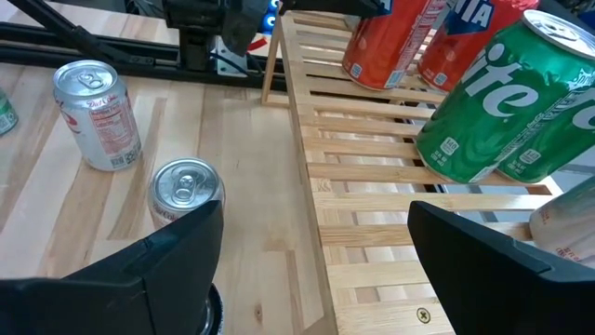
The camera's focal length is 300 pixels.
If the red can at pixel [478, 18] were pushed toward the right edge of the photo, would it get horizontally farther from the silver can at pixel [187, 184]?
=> yes
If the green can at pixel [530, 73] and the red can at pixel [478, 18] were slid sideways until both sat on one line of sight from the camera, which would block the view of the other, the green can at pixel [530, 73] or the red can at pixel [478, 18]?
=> the green can
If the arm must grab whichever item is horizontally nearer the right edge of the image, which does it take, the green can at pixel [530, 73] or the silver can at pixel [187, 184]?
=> the green can
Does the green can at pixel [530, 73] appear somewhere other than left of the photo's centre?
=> yes
